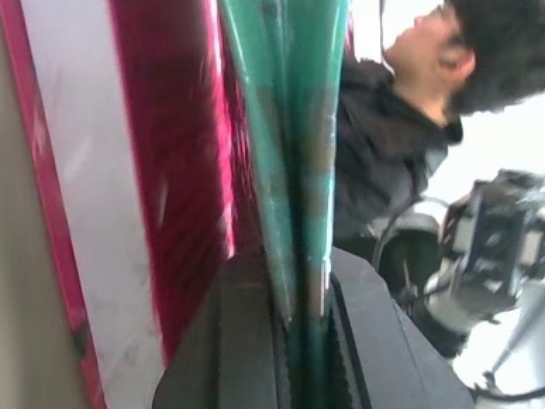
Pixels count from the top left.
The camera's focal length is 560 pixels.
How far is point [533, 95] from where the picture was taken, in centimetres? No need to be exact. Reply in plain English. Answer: The camera sees point [533, 95] at a depth of 100 cm.
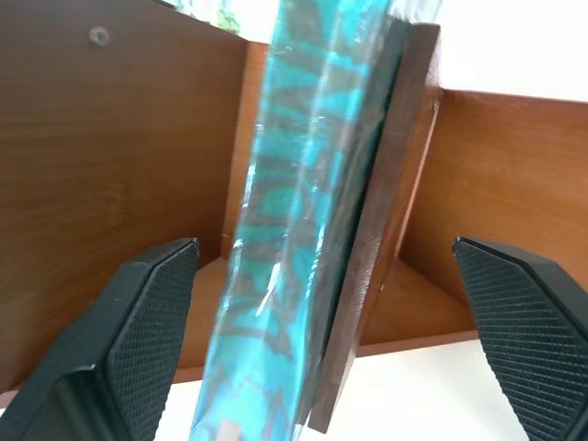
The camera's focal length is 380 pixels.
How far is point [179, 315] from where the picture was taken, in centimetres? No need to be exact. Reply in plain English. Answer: The camera sees point [179, 315] at a depth of 9 cm.
